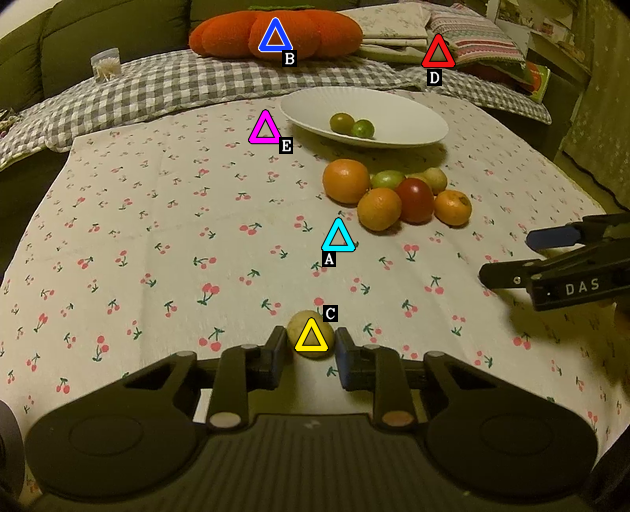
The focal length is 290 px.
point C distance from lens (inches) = 5.7
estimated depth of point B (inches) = 15.0
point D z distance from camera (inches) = 22.4
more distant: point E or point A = point E
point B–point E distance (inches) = 8.1
